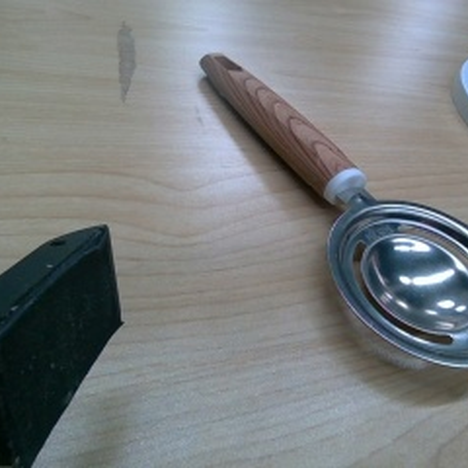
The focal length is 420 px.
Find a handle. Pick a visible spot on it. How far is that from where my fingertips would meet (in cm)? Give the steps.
Where the fingertips would meet: at (320, 241), depth ≈ 11.2 cm
Handle: at (307, 151), depth ≈ 17.7 cm
Forward = object depth - fingertip depth = 17.7 - 11.2 = 6.5 cm
Right of the fingertips ≈ 0.0 cm
Down from the fingertips ≈ -3.7 cm
Total distance = √(forward² + right² + down²) = √(6.5² + 0.0² + (-3.7)²) = 7.5 cm
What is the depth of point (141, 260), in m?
0.143
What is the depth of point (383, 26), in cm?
36.2
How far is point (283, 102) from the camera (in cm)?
19.8
